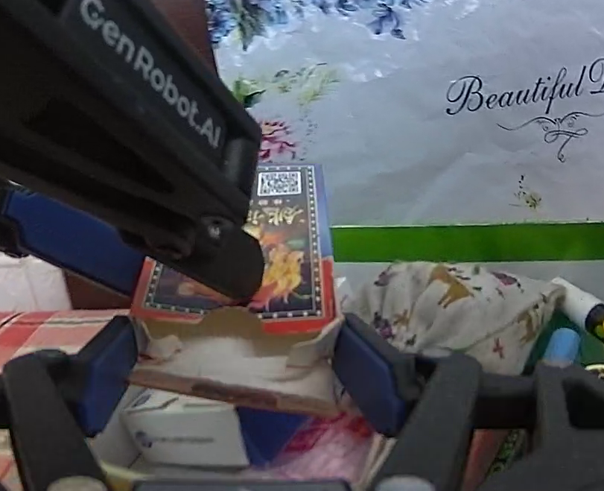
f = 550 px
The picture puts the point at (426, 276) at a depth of 21.2 centimeters.
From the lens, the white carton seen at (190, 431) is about 21.0 centimeters away.
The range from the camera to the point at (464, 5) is 34.2 centimeters.
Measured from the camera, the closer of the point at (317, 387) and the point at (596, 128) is the point at (317, 387).
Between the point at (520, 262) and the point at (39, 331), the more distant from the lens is the point at (39, 331).
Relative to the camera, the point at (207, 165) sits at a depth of 7.8 centimeters.
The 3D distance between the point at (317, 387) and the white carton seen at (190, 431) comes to 10.7 centimeters.
